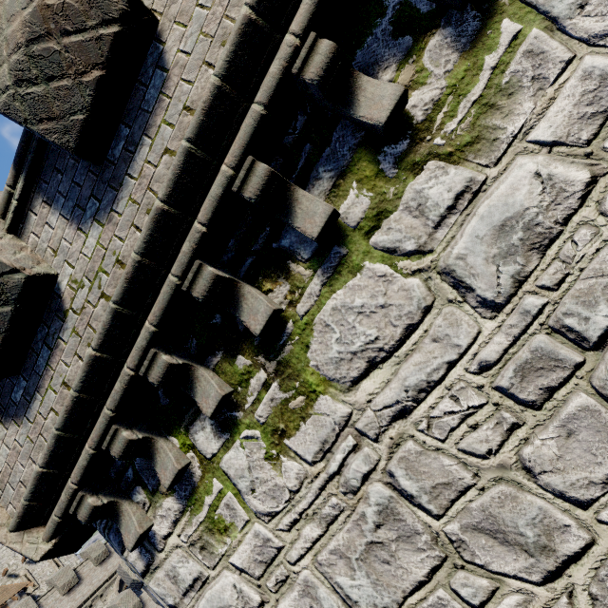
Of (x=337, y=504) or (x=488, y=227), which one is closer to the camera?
(x=488, y=227)

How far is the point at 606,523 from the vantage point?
7.01 ft

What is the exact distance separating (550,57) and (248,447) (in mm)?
4012

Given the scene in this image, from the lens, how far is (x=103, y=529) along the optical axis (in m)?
3.80

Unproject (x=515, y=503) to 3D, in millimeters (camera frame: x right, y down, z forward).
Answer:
(1609, 1522, 2314)

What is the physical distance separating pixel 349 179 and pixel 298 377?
183cm

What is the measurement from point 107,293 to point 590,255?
3.98 m

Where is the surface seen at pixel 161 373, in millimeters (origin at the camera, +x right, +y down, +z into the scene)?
(-1384, 676, 2943)

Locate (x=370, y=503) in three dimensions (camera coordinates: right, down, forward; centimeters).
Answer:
(58, 176, 268)

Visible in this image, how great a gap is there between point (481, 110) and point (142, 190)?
2.85 m

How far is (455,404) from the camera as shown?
2.42m

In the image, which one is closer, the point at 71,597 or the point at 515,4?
the point at 515,4

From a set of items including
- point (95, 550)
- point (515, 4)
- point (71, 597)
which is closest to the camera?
point (515, 4)

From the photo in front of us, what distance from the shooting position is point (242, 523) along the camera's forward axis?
3.12m

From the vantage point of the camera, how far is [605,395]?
2.11m

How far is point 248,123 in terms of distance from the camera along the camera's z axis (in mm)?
2447

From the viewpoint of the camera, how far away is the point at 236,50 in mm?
2346

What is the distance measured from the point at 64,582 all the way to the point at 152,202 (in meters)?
40.4

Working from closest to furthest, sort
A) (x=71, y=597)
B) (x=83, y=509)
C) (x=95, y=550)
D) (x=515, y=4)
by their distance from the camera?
(x=515, y=4), (x=83, y=509), (x=71, y=597), (x=95, y=550)

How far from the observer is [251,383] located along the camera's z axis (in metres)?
3.01

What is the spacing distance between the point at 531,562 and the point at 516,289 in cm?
207

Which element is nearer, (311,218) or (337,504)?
(311,218)

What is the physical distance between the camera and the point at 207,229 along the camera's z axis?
266 centimetres
